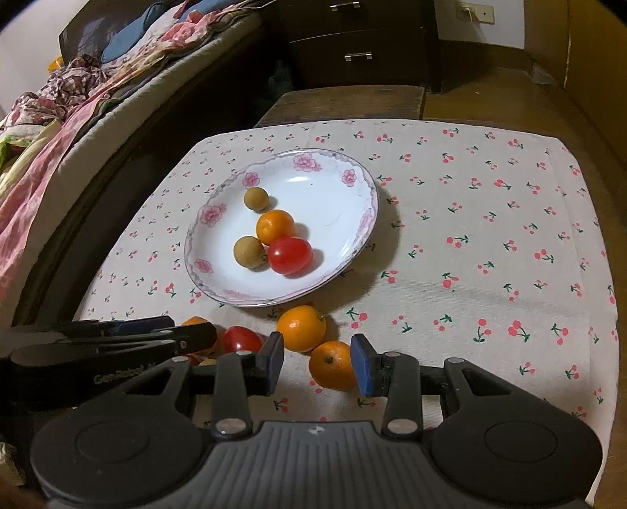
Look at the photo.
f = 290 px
Determine whether point (211, 441) is positioned farther from the camera than point (183, 291).
nope
Determine whether point (503, 367) is positioned farther from the camera than point (410, 194).
nope
What's the distance from my viewpoint to point (418, 260)? Reply in plain English.
It's roughly 22.6 centimetres from the lens.
I want to know how far point (417, 240) is from the camera. Reply in plain English.
23.6 centimetres, roughly.
Determine whether point (277, 315) is positioned at a distance of less than 60 centimetres from the camera.
yep
dist point (410, 194) to point (211, 441)? Reply in plain English.
Best guess: 26.7 centimetres.
